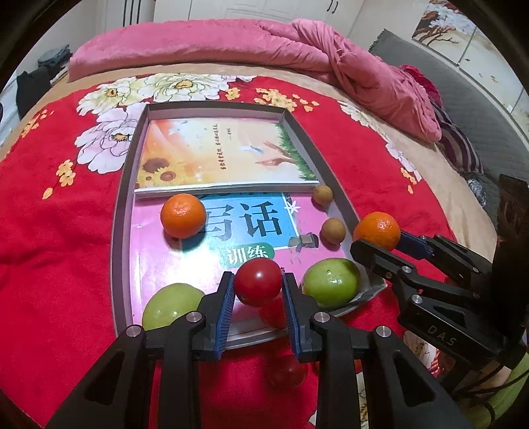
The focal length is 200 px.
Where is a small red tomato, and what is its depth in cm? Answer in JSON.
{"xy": [258, 282], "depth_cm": 10.5}
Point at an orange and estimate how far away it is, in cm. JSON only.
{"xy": [182, 215], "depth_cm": 15.3}
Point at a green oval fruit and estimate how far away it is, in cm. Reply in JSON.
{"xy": [175, 300], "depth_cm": 11.1}
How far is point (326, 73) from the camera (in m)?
0.579
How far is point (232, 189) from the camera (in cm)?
20.5
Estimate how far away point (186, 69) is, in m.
0.392
